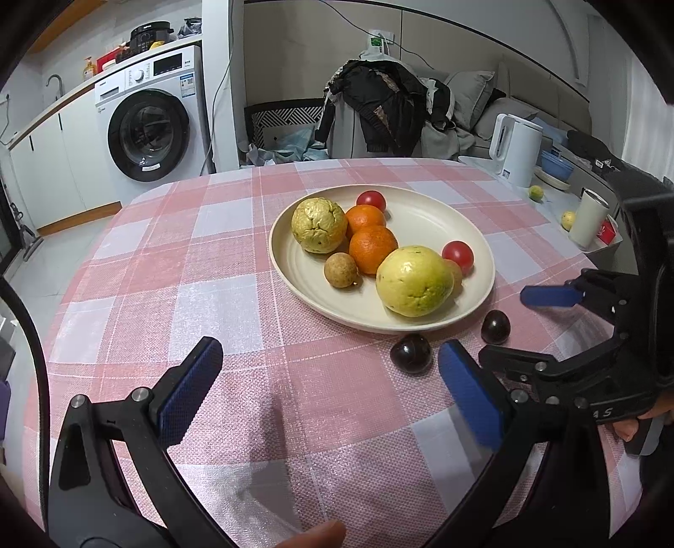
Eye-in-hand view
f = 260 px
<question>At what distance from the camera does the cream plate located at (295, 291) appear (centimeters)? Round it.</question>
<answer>about 16 centimeters</answer>
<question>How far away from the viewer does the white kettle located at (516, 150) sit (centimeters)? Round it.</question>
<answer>about 59 centimeters</answer>
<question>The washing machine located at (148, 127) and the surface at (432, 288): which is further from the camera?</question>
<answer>the washing machine located at (148, 127)</answer>
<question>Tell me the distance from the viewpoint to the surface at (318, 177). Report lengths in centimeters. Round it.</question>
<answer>about 37 centimeters</answer>
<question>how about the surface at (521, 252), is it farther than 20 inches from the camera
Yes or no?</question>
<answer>no</answer>
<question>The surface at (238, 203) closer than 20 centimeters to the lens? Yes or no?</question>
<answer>no</answer>
